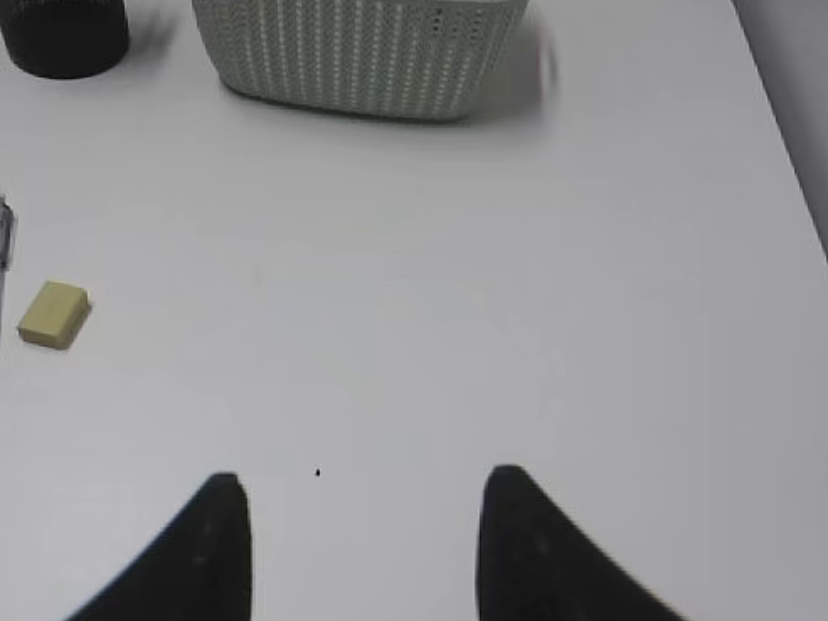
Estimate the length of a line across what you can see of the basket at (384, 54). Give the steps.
Actual size ≈ 16.8 cm
Edges: (211, 56), (500, 56)
Size in pixels = 500 - 211 = 289 px
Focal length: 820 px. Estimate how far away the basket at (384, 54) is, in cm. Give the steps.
Distance from the camera = focal length · actual size / size in pixels = 820 · 16.8 / 289 = 47.7 cm
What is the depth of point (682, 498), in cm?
36.6
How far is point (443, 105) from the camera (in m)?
0.489
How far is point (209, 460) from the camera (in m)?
0.362
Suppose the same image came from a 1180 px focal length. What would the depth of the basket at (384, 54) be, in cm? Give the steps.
Distance from the camera = focal length · actual size / size in pixels = 1180 · 16.8 / 289 = 68.6 cm
